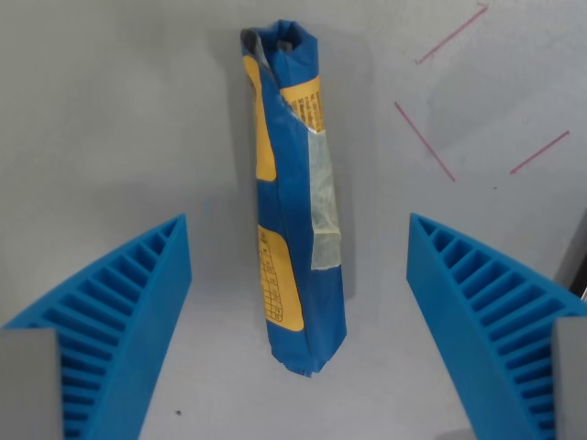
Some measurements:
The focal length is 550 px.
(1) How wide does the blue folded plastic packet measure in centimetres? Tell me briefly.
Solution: Maybe 3.2 cm.
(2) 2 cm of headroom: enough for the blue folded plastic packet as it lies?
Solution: no
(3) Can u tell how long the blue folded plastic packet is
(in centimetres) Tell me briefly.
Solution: Around 15.4 cm, longest side.
